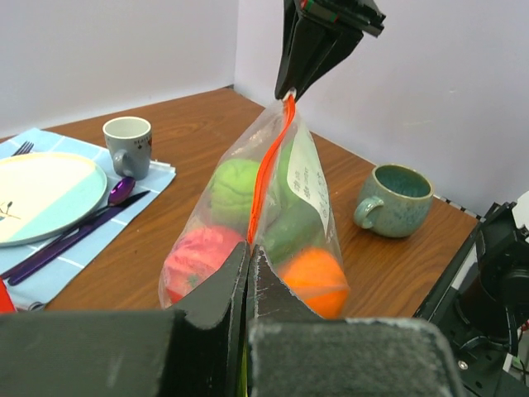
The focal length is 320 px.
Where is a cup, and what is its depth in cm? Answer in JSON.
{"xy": [395, 198], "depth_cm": 45.1}
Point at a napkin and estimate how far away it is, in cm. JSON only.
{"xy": [37, 289], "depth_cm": 35.8}
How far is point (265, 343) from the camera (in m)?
0.032
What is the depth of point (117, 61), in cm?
67.9
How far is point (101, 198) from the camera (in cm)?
47.2
